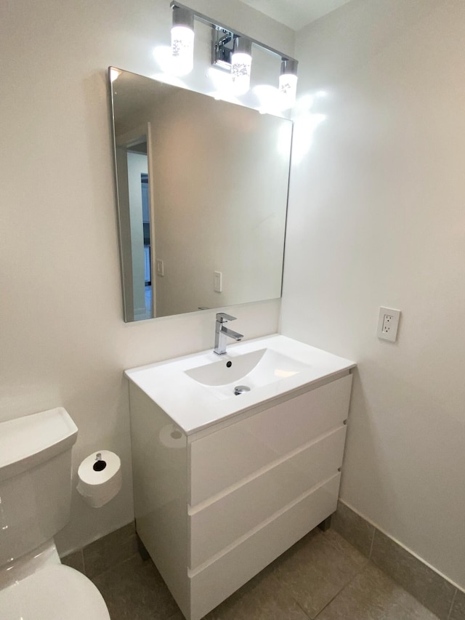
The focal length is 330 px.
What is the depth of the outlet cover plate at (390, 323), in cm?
131.1
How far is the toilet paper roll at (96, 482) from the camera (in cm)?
112.5
